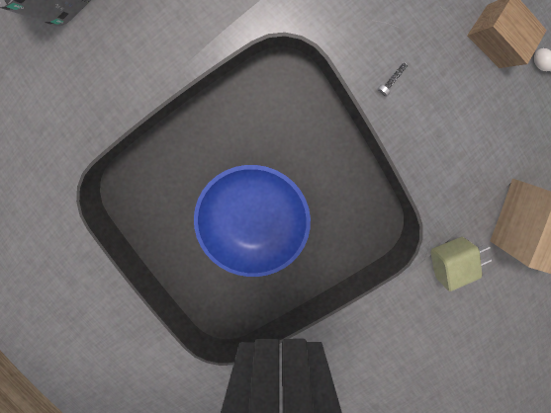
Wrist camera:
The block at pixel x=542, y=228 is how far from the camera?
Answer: The depth of the block at pixel x=542, y=228 is 22.2 cm.
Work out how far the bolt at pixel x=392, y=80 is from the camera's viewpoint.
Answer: In this image, the depth of the bolt at pixel x=392, y=80 is roughly 24.9 cm.
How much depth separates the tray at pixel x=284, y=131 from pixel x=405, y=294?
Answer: How much farther pixel x=405, y=294 is than the tray at pixel x=284, y=131 from the camera: 4.1 cm.
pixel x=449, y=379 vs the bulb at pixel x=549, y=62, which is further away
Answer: When pixel x=449, y=379 and the bulb at pixel x=549, y=62 are compared by camera distance, the farther is pixel x=449, y=379.
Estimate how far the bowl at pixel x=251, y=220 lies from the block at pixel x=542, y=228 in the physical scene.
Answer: Measured in 3D, the distance from the block at pixel x=542, y=228 to the bowl at pixel x=251, y=220 is 23.1 cm.
